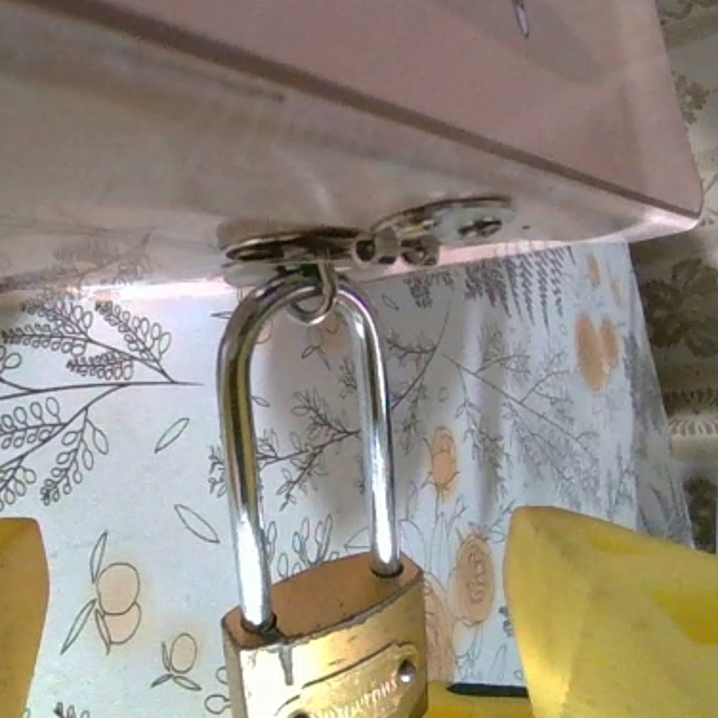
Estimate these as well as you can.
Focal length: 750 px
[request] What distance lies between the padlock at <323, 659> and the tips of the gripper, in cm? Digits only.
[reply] 1.8
